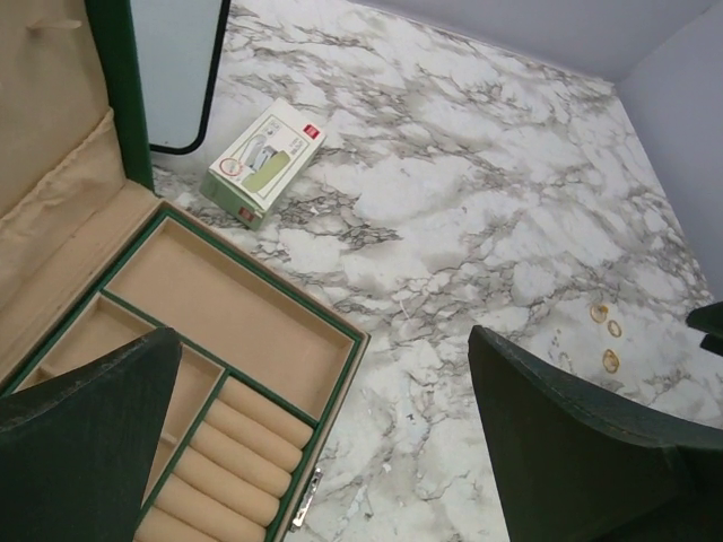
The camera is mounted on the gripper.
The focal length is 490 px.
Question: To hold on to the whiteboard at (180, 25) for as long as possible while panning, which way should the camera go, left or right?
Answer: Left.

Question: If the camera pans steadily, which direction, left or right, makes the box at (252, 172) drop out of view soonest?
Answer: Right.

